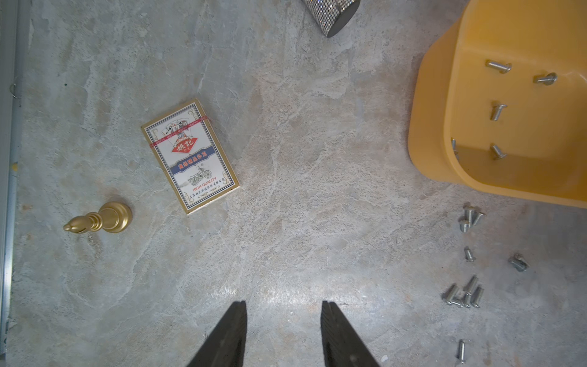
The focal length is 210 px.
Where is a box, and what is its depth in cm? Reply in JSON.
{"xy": [180, 135], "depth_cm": 19.0}
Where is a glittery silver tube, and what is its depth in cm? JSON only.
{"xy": [333, 13], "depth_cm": 18.2}
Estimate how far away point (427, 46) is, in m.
0.222
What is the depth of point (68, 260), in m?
0.205
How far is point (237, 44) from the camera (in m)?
0.206
